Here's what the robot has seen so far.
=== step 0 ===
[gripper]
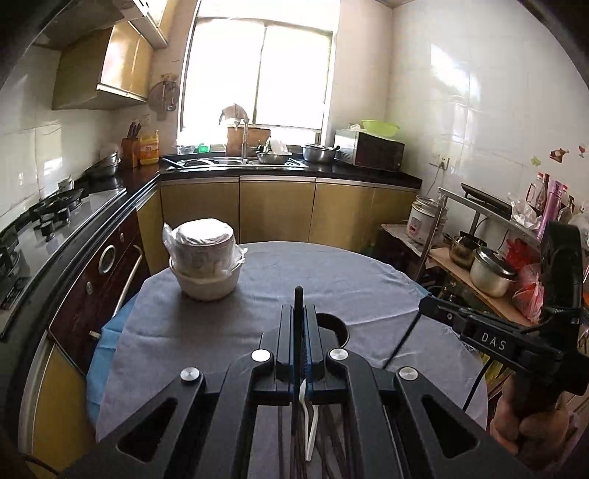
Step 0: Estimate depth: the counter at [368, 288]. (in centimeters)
approximately 60.4cm
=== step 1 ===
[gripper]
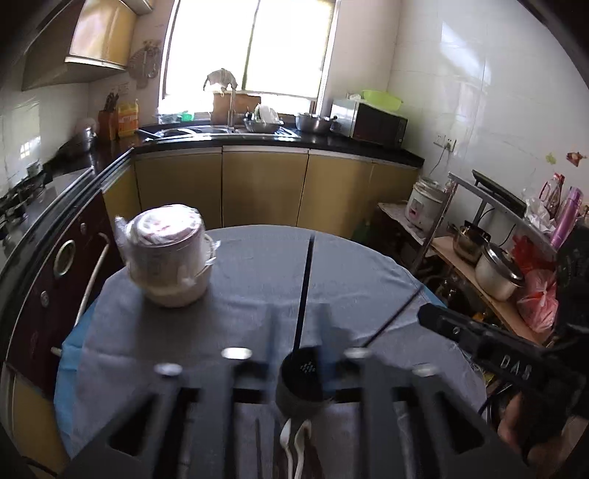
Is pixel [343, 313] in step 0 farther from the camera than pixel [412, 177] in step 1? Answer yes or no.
no
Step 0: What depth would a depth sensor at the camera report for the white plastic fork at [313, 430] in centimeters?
approximately 26.2cm
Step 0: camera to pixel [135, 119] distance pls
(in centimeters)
approximately 109.8cm
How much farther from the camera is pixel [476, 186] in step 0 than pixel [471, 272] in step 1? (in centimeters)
31.4cm
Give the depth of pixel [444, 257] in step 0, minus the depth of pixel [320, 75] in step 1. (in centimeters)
-41.6cm
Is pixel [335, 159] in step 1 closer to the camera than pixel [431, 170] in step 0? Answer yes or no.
yes
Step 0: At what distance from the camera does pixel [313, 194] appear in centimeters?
approximately 125.3cm
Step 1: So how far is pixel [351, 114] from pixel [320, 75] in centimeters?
approximately 49.8cm
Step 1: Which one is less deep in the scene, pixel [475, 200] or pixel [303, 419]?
pixel [303, 419]
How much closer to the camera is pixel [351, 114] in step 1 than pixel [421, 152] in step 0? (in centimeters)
19.0cm
